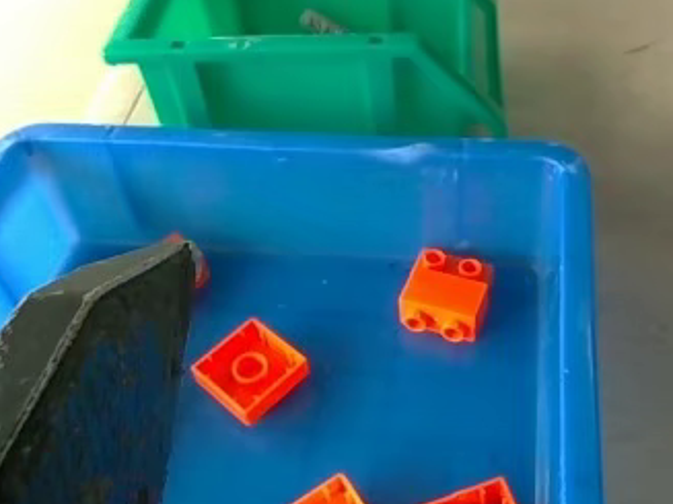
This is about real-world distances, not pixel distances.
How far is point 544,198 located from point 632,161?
9.8 cm

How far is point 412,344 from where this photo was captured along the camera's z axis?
30.8cm

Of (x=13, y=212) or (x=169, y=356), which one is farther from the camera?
(x=13, y=212)

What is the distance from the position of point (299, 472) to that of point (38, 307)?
215 mm

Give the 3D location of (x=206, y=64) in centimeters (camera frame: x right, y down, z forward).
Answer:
(-5.3, -7.7, 34.0)

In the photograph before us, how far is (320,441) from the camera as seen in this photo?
286mm

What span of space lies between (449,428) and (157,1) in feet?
0.757

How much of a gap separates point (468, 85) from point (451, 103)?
10 millimetres

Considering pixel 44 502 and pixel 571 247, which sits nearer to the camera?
pixel 44 502

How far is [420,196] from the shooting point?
0.309 meters

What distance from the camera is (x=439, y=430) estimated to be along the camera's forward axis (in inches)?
11.09

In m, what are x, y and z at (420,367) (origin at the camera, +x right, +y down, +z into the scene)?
(0.031, 0.042, 0.301)

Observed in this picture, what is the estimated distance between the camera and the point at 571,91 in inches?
16.15

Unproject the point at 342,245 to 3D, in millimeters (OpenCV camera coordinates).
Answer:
(3, -3, 337)

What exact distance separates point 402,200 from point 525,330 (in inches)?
2.67

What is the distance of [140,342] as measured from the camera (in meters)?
0.084

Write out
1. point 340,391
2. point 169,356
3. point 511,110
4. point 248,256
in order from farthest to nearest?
point 511,110 → point 248,256 → point 340,391 → point 169,356

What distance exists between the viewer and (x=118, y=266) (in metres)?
0.089

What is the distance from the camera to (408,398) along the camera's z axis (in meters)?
0.293

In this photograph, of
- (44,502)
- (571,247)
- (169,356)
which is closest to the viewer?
(44,502)

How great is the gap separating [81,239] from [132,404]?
29.4 centimetres

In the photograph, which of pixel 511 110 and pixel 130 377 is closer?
pixel 130 377

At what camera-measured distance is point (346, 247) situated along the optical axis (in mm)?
337
